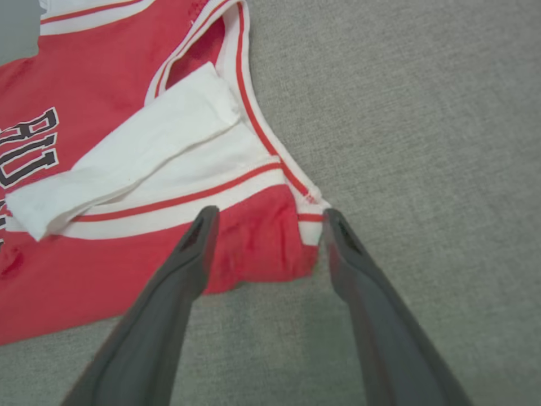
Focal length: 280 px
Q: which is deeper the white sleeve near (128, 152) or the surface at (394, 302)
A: That's the white sleeve near (128, 152).
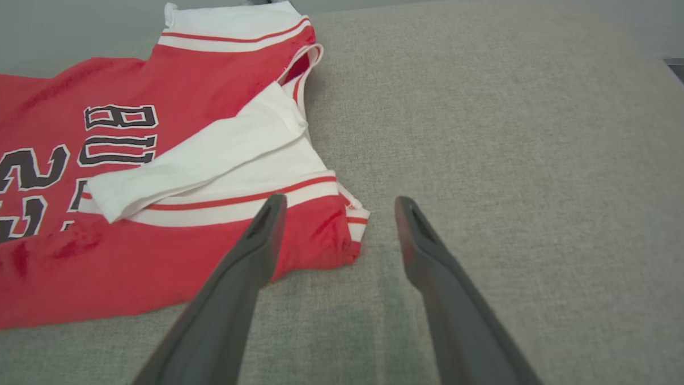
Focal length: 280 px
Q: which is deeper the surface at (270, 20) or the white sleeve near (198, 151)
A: That's the surface at (270, 20).
